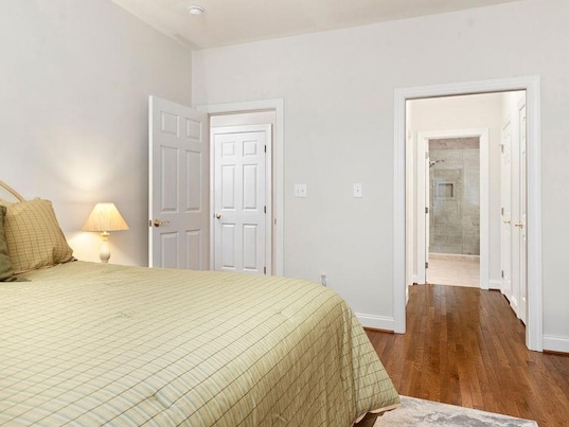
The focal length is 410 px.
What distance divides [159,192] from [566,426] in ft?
9.88

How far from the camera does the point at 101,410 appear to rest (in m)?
0.67

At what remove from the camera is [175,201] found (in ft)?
11.8

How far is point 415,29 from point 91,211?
9.65ft

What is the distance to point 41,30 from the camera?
2619 mm

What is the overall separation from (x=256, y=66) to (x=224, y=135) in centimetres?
168

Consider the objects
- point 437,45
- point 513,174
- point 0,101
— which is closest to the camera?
point 0,101

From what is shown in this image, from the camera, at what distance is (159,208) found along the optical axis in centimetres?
341

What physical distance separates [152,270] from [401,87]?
2532mm

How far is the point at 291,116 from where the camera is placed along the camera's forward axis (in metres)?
3.82

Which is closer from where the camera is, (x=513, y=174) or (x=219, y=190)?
(x=513, y=174)

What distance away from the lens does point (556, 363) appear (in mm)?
2842

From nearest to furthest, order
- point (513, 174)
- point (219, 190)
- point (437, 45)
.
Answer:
1. point (437, 45)
2. point (513, 174)
3. point (219, 190)

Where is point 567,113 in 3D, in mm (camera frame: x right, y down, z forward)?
(2053, -723, 3046)

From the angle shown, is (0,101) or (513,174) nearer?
(0,101)

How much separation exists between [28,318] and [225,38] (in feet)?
10.9

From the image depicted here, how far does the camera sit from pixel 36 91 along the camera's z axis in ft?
8.47

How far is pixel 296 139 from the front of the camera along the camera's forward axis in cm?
381

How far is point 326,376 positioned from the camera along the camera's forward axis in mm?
1453

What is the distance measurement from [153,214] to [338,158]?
5.43 feet

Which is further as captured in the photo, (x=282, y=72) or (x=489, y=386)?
(x=282, y=72)

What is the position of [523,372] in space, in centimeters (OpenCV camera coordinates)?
(154, 102, 268)

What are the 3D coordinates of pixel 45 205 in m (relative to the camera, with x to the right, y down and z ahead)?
(-1.34, -0.05, 2.29)
